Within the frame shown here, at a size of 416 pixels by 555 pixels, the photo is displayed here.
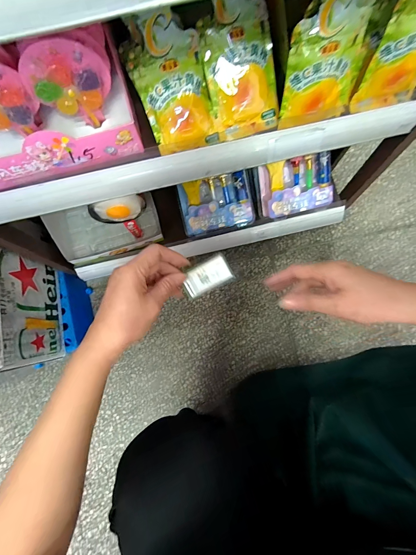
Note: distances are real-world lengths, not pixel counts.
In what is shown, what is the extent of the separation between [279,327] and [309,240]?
232 millimetres

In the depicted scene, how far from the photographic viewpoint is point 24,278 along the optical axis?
18.42 inches

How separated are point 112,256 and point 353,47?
48.9cm

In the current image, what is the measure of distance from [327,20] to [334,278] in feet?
0.785

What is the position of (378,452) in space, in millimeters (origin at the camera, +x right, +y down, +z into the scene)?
(221, 227, 346)

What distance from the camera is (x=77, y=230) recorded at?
22.41 inches

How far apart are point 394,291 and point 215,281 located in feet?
0.620

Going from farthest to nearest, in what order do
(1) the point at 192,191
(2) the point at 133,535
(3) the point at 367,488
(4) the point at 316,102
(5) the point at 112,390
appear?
(5) the point at 112,390
(1) the point at 192,191
(3) the point at 367,488
(4) the point at 316,102
(2) the point at 133,535

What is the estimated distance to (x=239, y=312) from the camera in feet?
2.131

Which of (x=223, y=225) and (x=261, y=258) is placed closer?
(x=223, y=225)

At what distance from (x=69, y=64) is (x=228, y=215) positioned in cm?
35.1

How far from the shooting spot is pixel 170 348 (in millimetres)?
641

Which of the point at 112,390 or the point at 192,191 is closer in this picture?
the point at 192,191

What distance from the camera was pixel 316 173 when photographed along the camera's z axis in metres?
0.519

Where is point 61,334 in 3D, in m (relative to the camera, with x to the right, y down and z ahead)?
(-0.298, 0.116, 0.542)

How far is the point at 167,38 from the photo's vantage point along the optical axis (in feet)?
0.893

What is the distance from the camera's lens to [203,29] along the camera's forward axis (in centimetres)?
27.4

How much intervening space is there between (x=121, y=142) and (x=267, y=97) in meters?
0.179

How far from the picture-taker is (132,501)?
0.270 m

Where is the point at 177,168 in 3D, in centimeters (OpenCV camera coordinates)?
(-4.1, -14.6, 35.8)

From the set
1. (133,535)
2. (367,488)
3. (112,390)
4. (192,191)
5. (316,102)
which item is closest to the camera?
(133,535)

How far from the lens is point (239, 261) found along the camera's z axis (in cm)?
66.8
